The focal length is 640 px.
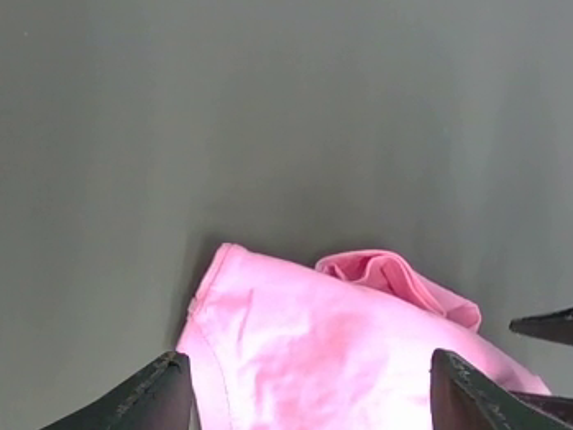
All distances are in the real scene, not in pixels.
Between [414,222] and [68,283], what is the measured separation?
0.711 ft

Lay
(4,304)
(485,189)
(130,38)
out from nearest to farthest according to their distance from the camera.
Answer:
1. (4,304)
2. (130,38)
3. (485,189)

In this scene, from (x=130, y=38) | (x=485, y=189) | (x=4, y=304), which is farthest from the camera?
(x=485, y=189)

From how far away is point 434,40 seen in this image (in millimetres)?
424

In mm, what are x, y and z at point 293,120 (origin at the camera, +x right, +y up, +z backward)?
(4, 53, -371)

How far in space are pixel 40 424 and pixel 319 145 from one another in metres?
0.211

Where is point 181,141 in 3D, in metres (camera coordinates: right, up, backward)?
(-0.054, 0.037, -0.338)

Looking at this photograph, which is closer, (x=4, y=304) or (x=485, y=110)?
(x=4, y=304)

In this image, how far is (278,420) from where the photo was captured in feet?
1.136

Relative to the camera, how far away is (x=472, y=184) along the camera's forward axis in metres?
0.439

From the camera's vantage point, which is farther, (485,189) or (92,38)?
(485,189)

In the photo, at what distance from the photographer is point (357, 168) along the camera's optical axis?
392mm

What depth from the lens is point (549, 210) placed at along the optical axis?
1.567 ft

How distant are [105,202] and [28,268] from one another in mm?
48

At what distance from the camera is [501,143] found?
453 mm

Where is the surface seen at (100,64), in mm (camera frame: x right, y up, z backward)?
(-89, 72, -320)

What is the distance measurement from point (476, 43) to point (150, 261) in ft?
0.881

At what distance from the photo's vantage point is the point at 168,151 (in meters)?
0.335

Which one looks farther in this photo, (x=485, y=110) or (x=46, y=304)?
(x=485, y=110)

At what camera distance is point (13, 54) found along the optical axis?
0.987 ft

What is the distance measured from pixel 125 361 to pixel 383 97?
8.64 inches

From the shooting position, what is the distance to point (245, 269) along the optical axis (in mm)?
328

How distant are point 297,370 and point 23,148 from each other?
0.571 ft
